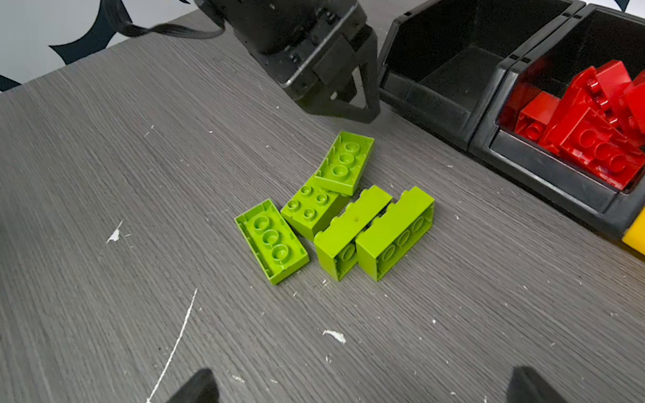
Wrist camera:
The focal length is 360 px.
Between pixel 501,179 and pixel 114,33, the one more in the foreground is pixel 501,179.
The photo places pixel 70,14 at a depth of fifty-six centimetres.
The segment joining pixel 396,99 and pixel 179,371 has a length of twenty-six centimetres.
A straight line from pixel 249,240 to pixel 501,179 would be twenty-two centimetres long.
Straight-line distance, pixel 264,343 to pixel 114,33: fifty-seven centimetres.
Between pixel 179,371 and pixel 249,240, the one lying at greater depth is pixel 249,240.
